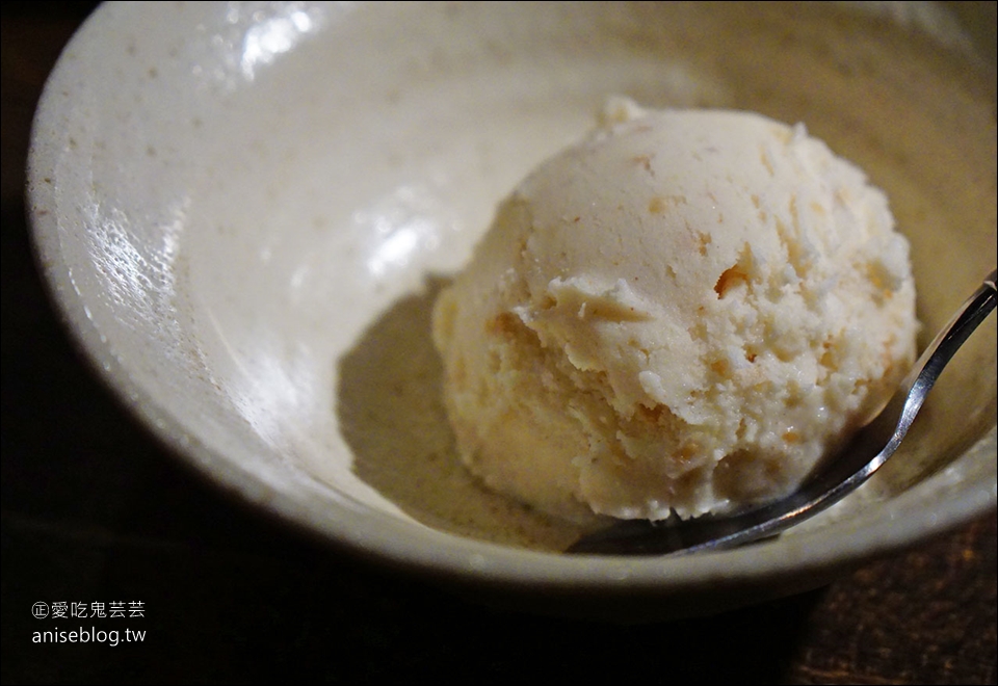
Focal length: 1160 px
### In the real world, how wide is the scoop of ice cream (cm)? Just the number.
5.5

